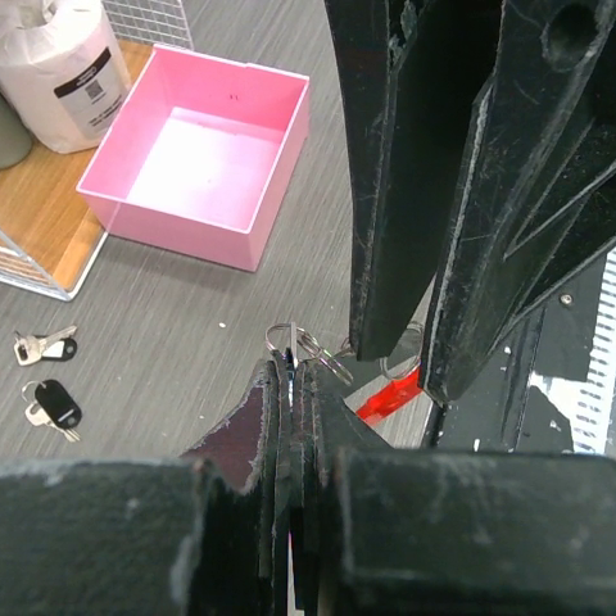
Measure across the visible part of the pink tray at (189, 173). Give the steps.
Real size ≈ 17.8 cm
Edges: (169, 248), (219, 59)
Size in the image = √((219 - 169)² + (248 - 59)²) = 196 px
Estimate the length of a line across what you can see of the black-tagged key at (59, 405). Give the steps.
Real size ≈ 4.7 cm
Edges: (41, 383), (75, 426)
Size in the image = √((75 - 41)² + (426 - 383)²) = 55 px
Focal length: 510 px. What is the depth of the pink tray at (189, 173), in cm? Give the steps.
Distance = focal length · real size / size in the image = 510 · 17.8 / 196 = 46.3 cm
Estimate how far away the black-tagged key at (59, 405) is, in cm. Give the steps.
Distance = focal length · real size / size in the image = 510 · 4.7 / 55 = 43.6 cm
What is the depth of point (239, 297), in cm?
44.8
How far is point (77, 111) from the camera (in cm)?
44.4
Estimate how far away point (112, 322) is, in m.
0.438
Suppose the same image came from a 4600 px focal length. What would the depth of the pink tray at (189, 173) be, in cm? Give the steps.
Distance = focal length · real size / size in the image = 4600 · 17.8 / 196 = 417.8 cm
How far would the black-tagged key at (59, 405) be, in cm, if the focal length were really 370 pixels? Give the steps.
Distance = focal length · real size / size in the image = 370 · 4.7 / 55 = 31.6 cm
